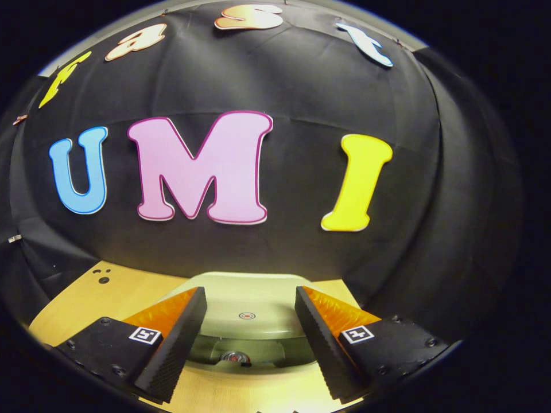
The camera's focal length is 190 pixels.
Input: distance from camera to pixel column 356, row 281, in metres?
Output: Estimated at 0.642 m.
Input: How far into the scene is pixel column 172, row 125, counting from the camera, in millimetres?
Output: It's roughly 330 mm from the lens.
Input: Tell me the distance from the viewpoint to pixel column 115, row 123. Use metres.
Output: Estimated at 0.289 m.
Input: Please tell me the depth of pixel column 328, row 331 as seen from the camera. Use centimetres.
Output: The depth is 7.6 cm.
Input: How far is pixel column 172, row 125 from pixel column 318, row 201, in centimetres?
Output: It comes to 40.5 cm.
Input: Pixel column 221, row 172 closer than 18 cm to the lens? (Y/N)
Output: N
